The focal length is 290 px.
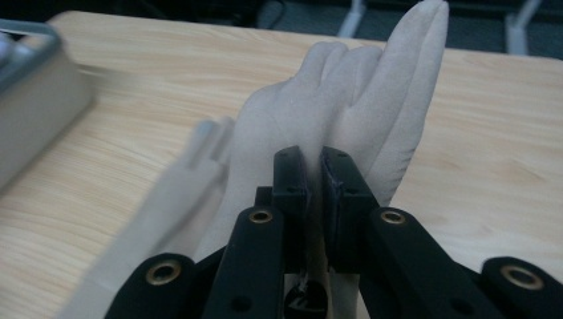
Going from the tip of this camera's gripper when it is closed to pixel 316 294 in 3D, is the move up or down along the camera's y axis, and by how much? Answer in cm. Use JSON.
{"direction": "down", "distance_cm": 3.2}

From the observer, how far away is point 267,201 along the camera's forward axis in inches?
3.50

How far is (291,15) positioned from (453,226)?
1.670 m

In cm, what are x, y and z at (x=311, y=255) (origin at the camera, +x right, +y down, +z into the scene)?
(0.9, 2.9, 8.8)

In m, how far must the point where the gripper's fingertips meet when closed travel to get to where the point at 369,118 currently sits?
0.035

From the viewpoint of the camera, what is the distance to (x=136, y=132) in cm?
33.2

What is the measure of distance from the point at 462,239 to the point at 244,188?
18.7 centimetres

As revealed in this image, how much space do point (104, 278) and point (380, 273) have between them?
24.8 cm

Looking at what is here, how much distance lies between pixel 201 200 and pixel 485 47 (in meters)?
1.508

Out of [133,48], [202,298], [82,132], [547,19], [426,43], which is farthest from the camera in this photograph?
[547,19]

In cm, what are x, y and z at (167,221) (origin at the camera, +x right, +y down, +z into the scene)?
(-10.2, 5.6, 26.0)

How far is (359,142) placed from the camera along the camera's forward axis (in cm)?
11.6

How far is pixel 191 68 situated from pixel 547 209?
41.4 cm

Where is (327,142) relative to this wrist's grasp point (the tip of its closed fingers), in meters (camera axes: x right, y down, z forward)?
(0.010, -0.013, 0.005)

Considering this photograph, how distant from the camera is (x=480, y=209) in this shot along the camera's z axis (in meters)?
0.240

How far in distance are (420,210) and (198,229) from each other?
19.2 centimetres

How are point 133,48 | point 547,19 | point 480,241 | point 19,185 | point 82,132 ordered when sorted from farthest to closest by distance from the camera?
1. point 547,19
2. point 133,48
3. point 82,132
4. point 19,185
5. point 480,241

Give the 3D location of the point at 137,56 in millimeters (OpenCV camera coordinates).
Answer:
(-215, -153, 429)

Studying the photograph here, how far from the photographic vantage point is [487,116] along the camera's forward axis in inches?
11.81

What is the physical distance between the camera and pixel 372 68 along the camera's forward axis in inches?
5.15

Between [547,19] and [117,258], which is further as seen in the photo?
[547,19]

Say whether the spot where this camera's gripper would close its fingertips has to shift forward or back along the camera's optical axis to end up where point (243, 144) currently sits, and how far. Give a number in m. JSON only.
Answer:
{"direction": "forward", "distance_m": 0.045}

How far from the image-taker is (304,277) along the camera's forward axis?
0.275 feet

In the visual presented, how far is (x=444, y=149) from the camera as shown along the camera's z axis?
0.917 feet

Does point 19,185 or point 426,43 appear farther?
point 19,185

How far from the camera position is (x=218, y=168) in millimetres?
291
